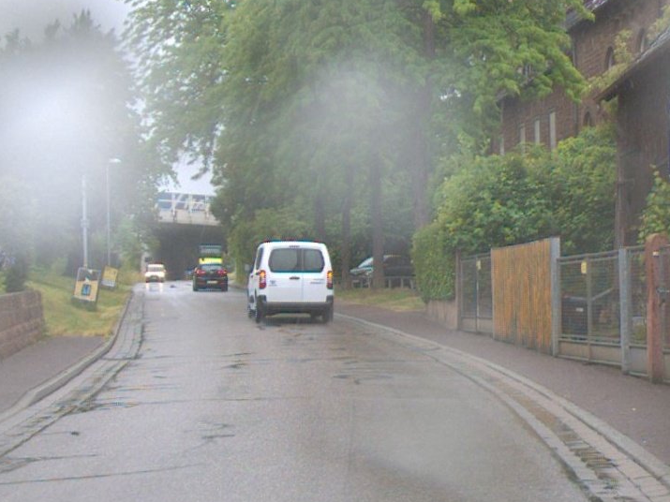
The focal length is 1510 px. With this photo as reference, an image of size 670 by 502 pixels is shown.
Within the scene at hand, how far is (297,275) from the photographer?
34.2m

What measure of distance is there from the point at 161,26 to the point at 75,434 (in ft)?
182

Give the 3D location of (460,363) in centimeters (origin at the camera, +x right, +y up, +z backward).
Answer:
(174, -149, -2097)

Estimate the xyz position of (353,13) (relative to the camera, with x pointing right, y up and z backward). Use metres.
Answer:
(0.51, 5.88, -39.49)

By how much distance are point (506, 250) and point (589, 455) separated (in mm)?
14593

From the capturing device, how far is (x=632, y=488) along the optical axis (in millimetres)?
9636

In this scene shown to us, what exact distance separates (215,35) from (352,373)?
4840cm

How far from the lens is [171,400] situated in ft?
52.8

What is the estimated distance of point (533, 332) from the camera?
77.6ft

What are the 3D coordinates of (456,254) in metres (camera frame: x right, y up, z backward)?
(2.45, -0.07, -30.33)

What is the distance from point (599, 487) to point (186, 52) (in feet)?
183

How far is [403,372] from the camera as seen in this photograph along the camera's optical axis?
19162mm

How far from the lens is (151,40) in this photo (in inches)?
2647

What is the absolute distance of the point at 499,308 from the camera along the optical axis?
26294 mm

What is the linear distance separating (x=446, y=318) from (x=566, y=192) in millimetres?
3757

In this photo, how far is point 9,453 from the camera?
1253 cm

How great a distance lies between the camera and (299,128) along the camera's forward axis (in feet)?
161
